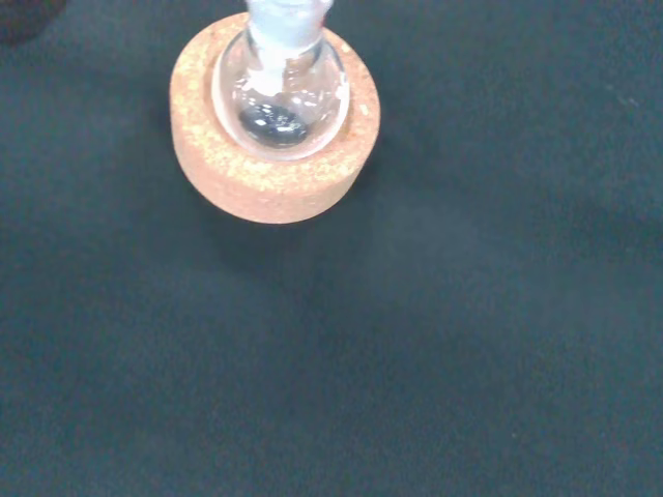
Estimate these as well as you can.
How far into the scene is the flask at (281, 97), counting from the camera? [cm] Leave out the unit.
21.9
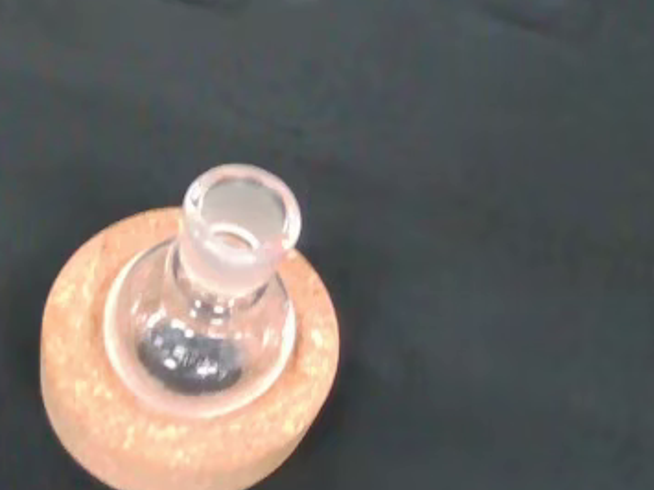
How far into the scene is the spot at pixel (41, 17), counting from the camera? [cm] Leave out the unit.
38.1
